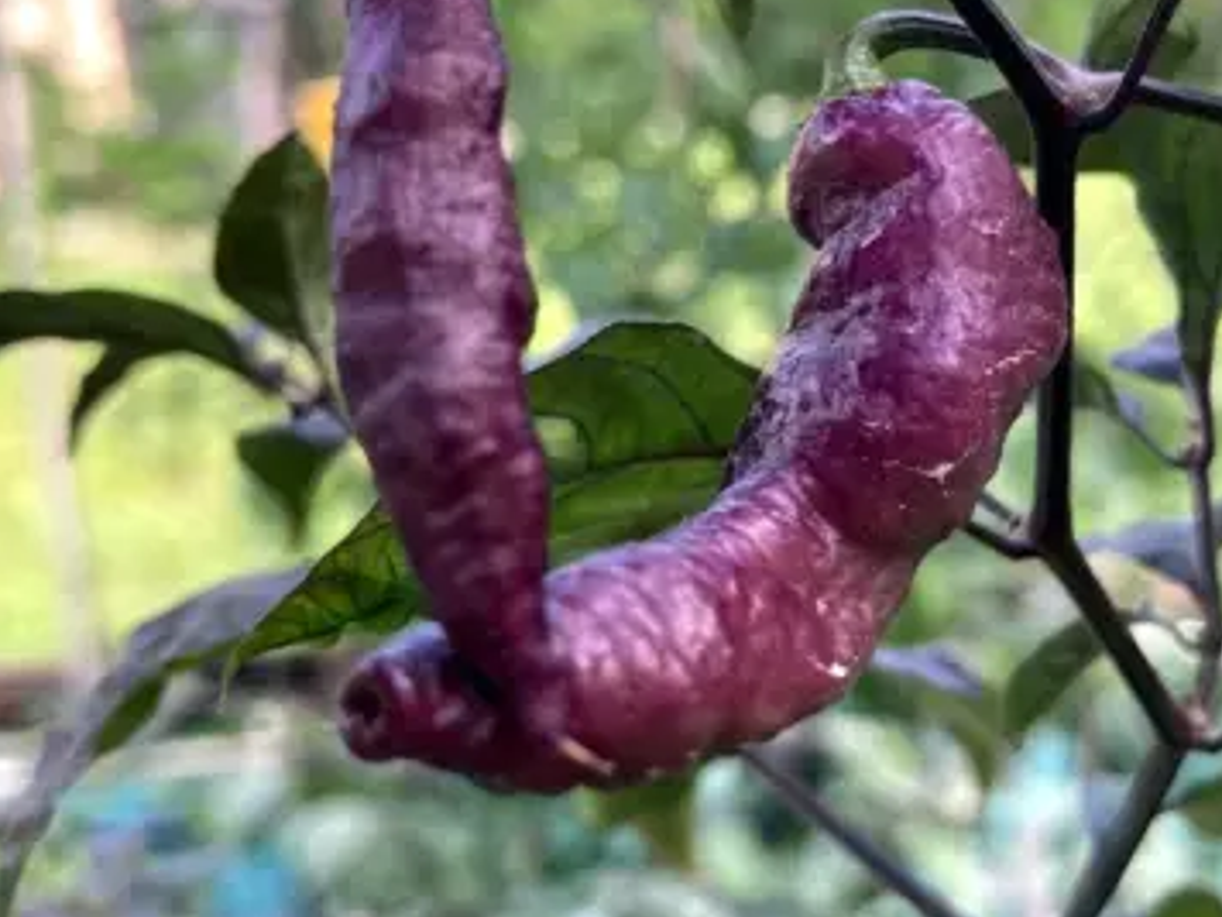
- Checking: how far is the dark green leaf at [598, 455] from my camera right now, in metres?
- 0.333 metres.
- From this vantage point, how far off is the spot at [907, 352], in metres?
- 0.272 metres.
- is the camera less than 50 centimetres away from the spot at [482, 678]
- Yes.
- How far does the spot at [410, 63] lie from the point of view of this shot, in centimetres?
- 25.5 centimetres.
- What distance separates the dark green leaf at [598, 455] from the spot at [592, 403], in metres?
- 0.006 metres.
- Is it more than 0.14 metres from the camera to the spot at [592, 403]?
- Yes.
